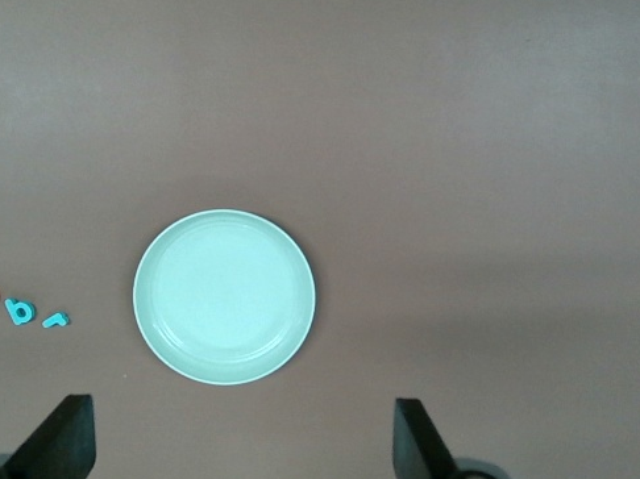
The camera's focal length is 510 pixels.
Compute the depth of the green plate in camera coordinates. 57 centimetres.
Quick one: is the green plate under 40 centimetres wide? Yes.
